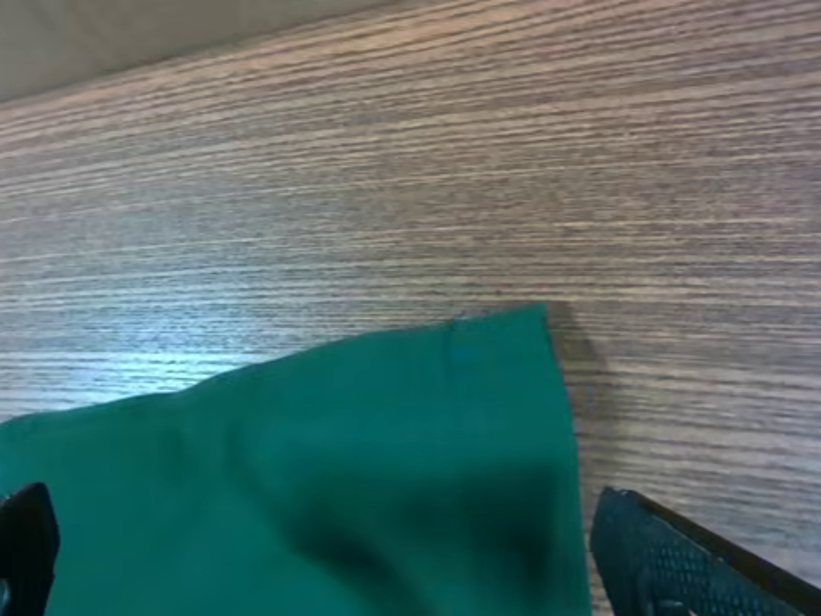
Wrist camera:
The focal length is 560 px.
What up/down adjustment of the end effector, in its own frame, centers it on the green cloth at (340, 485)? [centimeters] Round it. The gripper should go 3 cm down.
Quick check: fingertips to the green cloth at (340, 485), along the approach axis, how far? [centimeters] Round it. That'd be 4 cm.
